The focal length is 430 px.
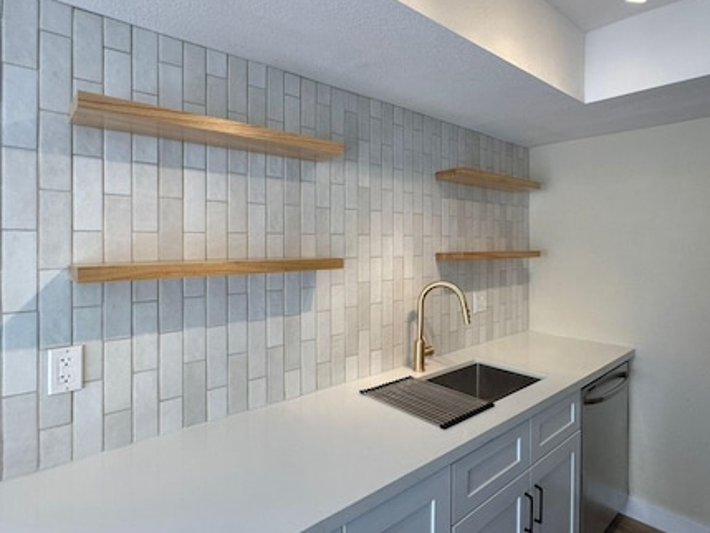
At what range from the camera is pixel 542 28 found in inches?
58.4

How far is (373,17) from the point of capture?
114 centimetres

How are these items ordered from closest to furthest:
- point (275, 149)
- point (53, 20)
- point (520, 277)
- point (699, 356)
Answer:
point (53, 20) < point (275, 149) < point (699, 356) < point (520, 277)

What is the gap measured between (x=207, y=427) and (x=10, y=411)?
0.47m

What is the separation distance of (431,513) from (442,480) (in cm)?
9

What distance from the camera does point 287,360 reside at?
5.25ft

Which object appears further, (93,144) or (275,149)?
(275,149)

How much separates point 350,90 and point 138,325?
3.68ft

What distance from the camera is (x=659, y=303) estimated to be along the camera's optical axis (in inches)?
80.4

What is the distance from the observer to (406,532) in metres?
1.14

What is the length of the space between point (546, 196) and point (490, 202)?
0.44 m

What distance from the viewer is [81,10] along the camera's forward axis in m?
1.19

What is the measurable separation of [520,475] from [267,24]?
1657 mm

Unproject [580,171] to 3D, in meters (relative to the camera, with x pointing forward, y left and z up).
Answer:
(2.33, -1.32, 0.56)

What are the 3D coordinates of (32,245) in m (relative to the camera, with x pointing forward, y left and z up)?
(1.16, 0.79, 0.06)

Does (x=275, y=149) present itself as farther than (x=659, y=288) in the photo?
No

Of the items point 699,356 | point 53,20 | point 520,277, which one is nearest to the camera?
point 53,20

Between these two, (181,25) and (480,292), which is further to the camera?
(480,292)

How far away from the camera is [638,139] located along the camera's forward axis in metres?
2.08

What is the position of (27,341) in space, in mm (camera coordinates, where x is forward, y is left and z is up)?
(1169, 790, -178)

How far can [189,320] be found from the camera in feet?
4.57

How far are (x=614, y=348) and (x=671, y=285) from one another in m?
0.43

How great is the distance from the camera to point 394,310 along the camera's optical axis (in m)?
1.92
